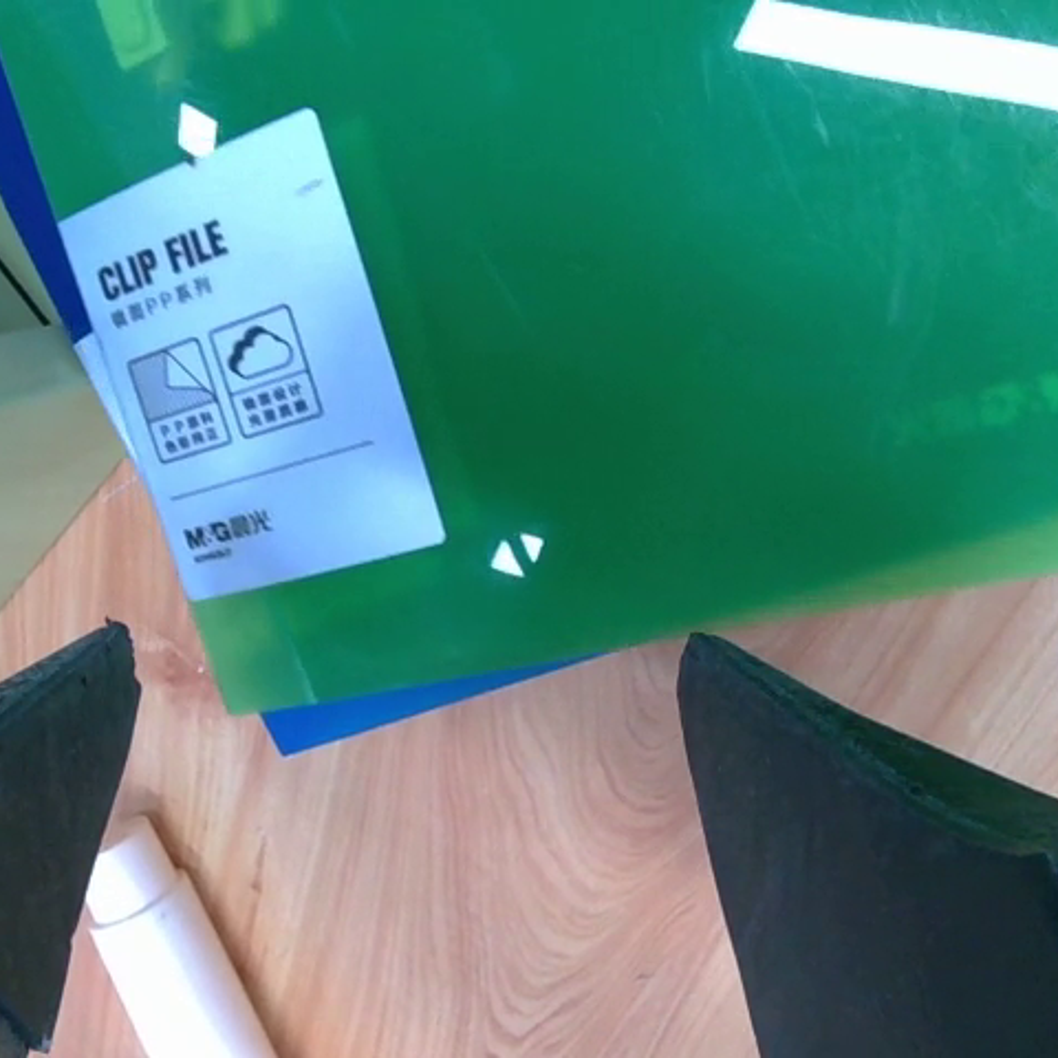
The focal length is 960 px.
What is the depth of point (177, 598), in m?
0.26
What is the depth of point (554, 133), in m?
0.13
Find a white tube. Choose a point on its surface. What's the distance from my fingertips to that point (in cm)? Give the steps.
Where the fingertips would meet: pixel (407, 650), depth ≈ 14.9 cm
White tube: pixel (170, 959), depth ≈ 27.4 cm
Forward = object depth − fingertip depth = 27.4 − 14.9 = 12.5 cm
Right of the fingertips ≈ -7.0 cm
Down from the fingertips ≈ 10.4 cm
Distance = √(forward² + right² + down²) = √(12.5² + (-7.0)² + 10.4²) = 17.7 cm
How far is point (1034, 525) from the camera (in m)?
0.13
